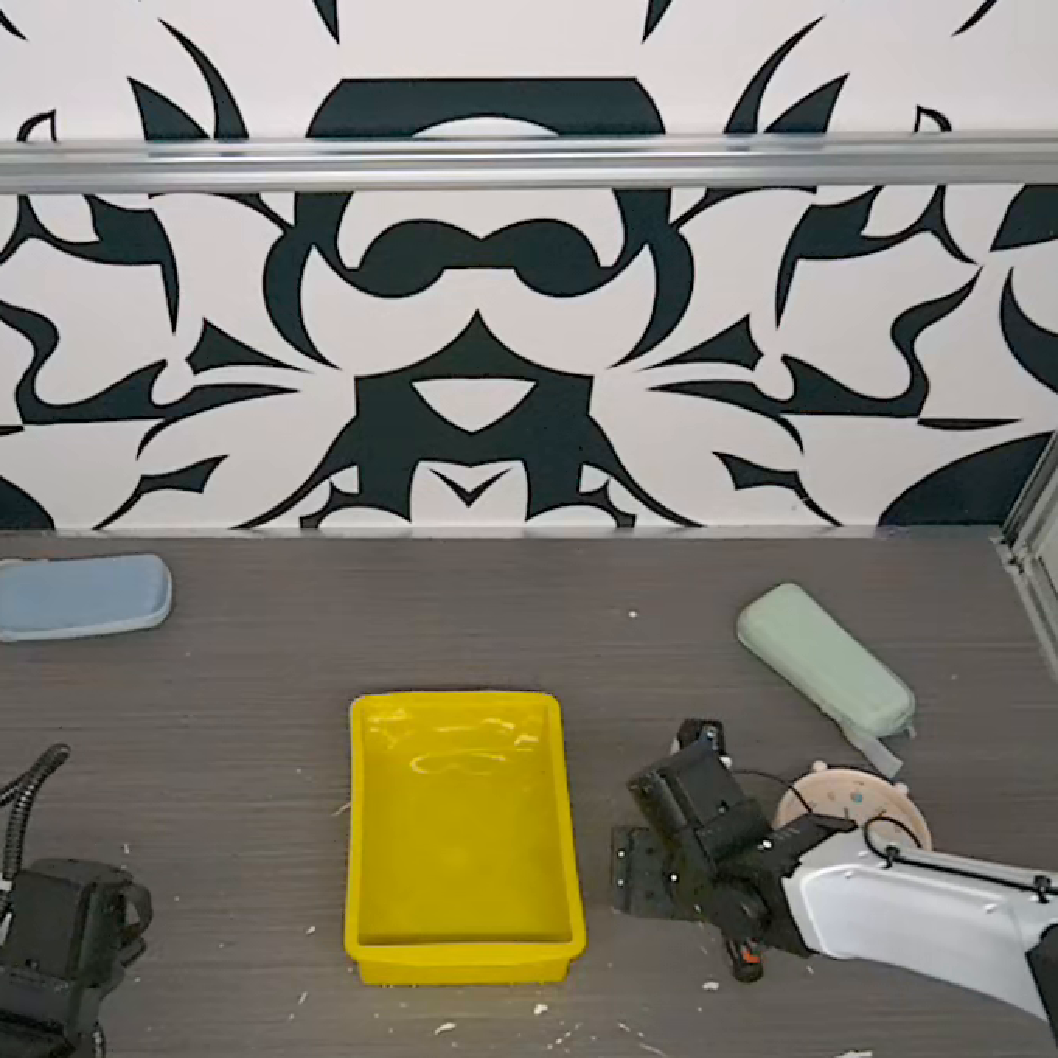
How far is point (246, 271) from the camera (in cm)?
105.4
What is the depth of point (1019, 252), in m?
1.034
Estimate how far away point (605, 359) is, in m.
1.126
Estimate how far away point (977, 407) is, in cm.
116.8
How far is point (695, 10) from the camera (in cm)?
87.8
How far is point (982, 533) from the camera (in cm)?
126.5
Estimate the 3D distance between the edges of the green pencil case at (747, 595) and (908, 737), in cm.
19.6
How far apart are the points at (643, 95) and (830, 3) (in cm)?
14.6
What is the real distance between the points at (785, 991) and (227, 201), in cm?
78.9
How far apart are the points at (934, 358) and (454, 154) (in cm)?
50.6
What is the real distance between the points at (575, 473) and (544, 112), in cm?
38.0
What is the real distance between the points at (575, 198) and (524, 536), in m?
0.382
